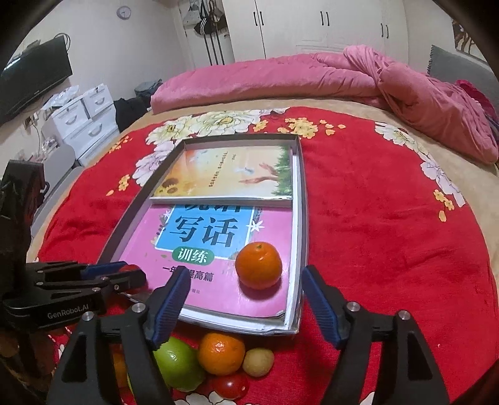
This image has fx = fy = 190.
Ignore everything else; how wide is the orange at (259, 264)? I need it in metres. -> I'd put it at 0.038 metres.
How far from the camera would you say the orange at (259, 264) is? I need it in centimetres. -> I'd estimate 14.9 centimetres.
